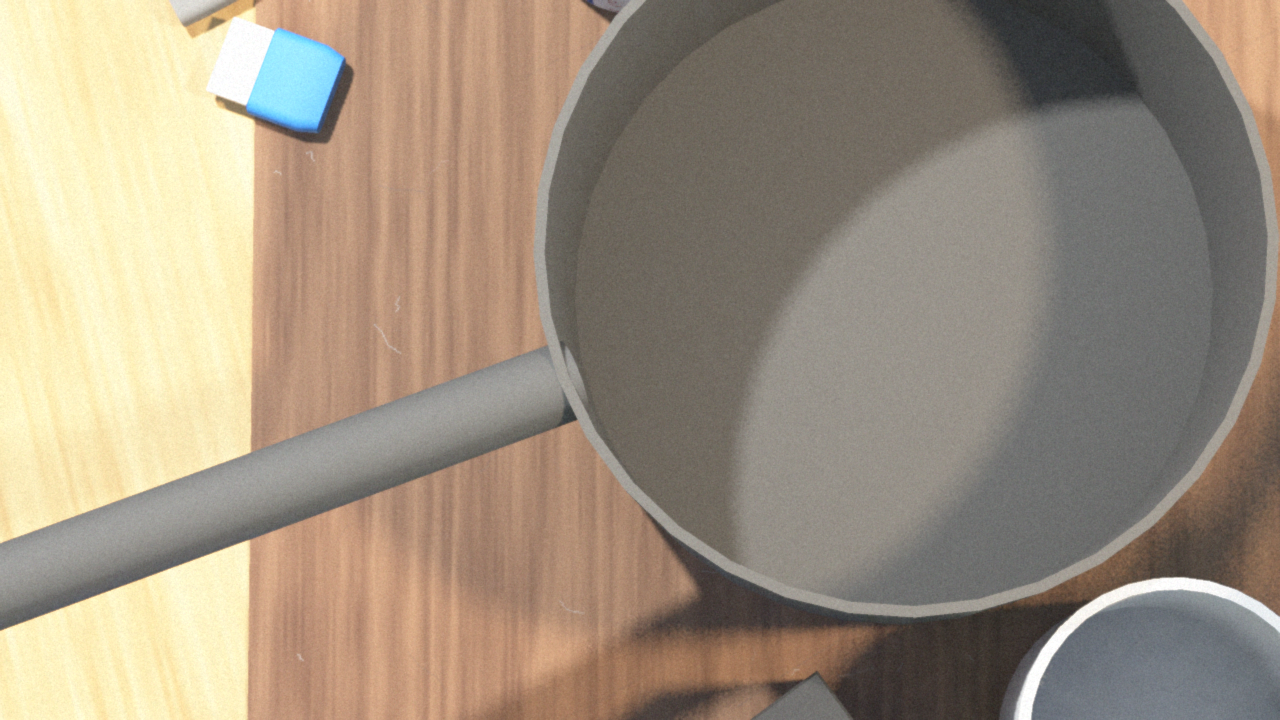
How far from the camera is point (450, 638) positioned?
122.6 cm

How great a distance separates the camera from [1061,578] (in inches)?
43.59

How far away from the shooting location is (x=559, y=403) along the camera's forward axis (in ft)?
3.668

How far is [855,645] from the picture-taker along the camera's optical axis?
1.222 meters

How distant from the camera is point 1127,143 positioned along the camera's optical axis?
123.1 cm

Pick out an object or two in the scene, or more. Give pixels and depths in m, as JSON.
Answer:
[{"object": "pot", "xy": [835, 307], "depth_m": 1.228}]

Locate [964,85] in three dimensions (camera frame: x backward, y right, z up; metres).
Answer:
(-1.234, 0.096, 0.081)

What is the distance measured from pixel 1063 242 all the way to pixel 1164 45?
88 mm

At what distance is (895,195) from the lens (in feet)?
4.040

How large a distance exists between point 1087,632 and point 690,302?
0.151 meters

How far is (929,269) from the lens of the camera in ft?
4.031

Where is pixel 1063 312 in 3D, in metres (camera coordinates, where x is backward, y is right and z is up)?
(-1.226, 0.125, 0.014)

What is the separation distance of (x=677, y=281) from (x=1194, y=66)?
0.574 feet

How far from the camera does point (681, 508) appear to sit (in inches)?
48.17

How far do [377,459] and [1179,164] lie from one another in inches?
10.75
